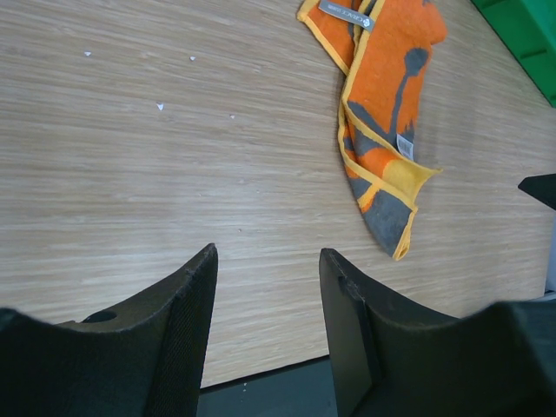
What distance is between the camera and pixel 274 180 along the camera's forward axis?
353 mm

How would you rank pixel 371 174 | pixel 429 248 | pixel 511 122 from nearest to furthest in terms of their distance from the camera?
pixel 371 174 < pixel 429 248 < pixel 511 122

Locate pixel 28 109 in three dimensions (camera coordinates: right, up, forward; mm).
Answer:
(-182, 73, 244)

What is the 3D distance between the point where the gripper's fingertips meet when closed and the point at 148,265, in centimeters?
18.8

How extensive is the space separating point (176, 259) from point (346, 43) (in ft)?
0.94

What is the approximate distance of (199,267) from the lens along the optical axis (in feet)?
0.37

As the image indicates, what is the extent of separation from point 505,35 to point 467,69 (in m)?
0.09

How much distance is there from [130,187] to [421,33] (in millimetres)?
363

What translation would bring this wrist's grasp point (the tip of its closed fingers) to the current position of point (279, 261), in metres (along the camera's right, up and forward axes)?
(0.004, -0.036, 0.216)

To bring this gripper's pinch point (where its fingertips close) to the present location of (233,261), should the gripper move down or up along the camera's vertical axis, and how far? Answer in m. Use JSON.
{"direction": "down", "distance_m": 0.033}

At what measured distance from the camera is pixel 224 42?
0.31 metres

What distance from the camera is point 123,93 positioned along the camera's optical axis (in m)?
0.27

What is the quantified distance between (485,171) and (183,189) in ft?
1.57

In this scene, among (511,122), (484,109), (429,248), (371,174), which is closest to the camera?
(371,174)

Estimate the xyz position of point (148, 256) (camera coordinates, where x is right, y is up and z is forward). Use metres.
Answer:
(-0.114, -0.040, 0.297)

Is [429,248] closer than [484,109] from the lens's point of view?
Yes

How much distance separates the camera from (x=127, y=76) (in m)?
0.27

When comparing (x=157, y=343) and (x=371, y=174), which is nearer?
(x=157, y=343)

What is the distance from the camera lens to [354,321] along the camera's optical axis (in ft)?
0.28

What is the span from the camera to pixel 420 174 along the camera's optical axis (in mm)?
414

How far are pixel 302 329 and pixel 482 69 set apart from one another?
463 millimetres

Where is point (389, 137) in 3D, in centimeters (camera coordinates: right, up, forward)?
(13.6, 8.9, 41.8)

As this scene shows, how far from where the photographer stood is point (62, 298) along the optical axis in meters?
0.27

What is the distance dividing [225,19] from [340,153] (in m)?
0.18

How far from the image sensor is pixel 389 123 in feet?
1.37

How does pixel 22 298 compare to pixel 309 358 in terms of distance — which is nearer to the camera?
pixel 22 298

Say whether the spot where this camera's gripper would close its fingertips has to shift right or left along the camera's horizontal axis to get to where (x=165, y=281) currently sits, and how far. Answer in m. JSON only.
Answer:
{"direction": "left", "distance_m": 0.029}
